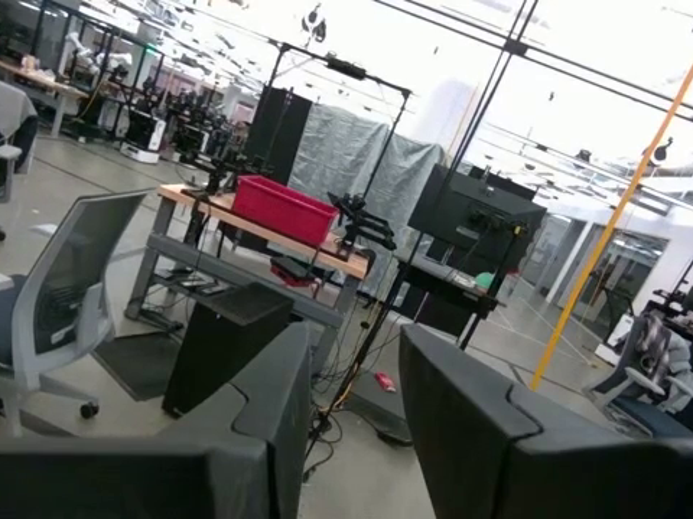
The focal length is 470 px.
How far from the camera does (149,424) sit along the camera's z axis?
1937mm

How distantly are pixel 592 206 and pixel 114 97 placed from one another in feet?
17.508

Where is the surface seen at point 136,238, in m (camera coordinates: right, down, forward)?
(-1.837, -0.182, 3.915)

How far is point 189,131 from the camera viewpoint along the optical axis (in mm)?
5292

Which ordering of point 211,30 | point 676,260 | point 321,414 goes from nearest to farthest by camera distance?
point 321,414 → point 211,30 → point 676,260

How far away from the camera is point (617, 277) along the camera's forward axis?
564.1 cm

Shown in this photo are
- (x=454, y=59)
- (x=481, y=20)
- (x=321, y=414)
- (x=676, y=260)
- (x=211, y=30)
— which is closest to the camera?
(x=321, y=414)

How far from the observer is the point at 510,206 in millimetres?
2448

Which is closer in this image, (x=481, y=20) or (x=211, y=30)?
(x=481, y=20)

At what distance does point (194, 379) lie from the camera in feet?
6.587

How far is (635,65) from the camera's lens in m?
3.914

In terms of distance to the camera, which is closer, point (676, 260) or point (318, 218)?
point (318, 218)

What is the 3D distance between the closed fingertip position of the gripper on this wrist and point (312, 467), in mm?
2248

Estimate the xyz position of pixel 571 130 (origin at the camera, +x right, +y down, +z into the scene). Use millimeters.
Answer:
(2080, -1205, 4521)

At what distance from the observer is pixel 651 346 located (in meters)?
3.649

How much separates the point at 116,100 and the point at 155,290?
11.210 feet

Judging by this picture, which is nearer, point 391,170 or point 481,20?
point 481,20

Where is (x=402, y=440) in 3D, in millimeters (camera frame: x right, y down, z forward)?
(306, 1021, 2646)

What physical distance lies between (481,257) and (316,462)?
1.323 meters

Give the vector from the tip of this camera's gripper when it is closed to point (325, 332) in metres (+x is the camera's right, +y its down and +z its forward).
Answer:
(-0.126, 0.396, 2.539)

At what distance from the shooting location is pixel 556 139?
4.558 m

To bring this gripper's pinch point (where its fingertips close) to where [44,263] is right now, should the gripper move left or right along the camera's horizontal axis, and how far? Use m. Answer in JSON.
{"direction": "left", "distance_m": 0.878}

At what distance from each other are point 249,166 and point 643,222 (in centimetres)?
472.3

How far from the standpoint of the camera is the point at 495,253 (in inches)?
96.22

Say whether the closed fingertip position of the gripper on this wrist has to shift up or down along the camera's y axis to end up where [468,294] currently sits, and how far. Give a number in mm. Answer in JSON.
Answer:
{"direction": "down", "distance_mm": 170}

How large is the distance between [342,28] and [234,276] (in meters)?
3.109

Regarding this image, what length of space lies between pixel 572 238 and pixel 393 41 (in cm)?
261.1
